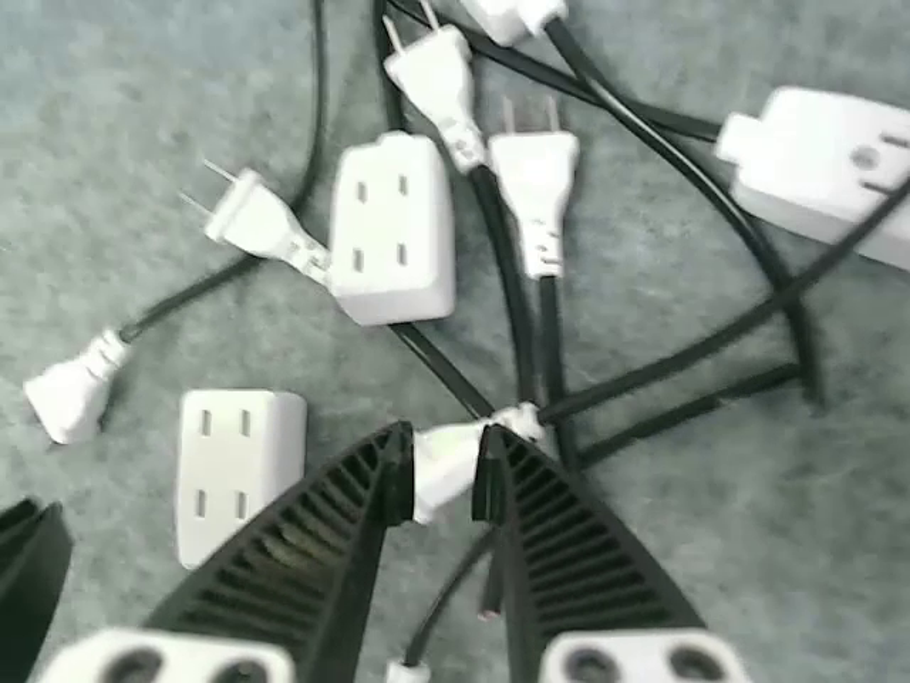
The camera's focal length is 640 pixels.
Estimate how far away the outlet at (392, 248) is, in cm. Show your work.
Actual size ≈ 5.2 cm
Edges: (392, 133), (392, 322)
Size in the image = 322 − 133 = 189 px
Distance from the camera = focal length × actual size ÷ size in the image = 640 × 5.2 ÷ 189 = 17.6 cm
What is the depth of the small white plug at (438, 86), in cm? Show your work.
Actual size ≈ 2.0 cm
Edges: (414, 105), (469, 64)
Size in the image = √((469 − 414)² + (105 − 64)²) = 69 px
Distance from the camera = focal length × actual size ÷ size in the image = 640 × 2.0 ÷ 69 = 18.6 cm
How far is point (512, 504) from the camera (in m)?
0.106
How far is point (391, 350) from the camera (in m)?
0.195
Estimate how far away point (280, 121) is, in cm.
21.1
